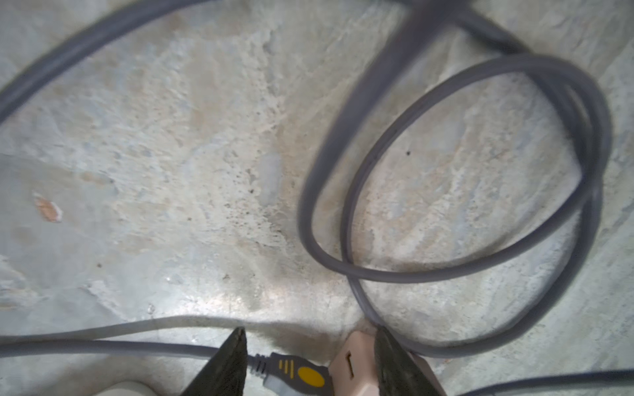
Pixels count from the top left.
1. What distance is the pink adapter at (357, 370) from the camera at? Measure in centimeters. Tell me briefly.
Roughly 9.5cm.
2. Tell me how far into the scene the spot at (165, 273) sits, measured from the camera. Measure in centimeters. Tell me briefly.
10.0cm, roughly.
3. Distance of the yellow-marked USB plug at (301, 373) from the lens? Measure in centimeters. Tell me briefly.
It's 10.2cm away.
